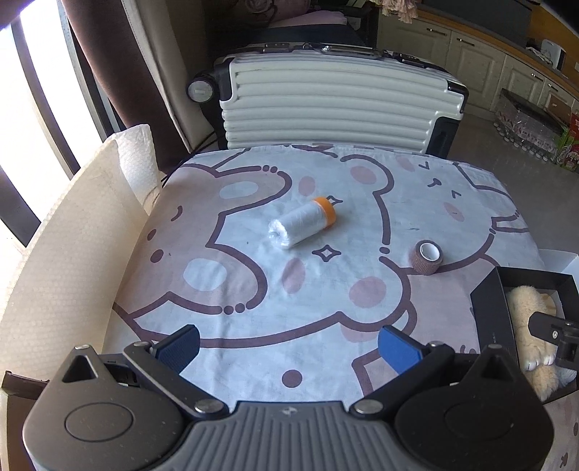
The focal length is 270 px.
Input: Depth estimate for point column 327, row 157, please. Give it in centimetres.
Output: 47.1 centimetres
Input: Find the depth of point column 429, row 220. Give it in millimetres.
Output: 391 millimetres
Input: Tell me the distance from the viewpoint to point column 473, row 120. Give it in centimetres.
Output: 102.9 centimetres
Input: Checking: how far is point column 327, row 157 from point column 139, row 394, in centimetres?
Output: 48.7 centimetres
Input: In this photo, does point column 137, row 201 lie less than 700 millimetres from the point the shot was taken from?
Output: yes
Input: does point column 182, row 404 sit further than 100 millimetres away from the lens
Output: no
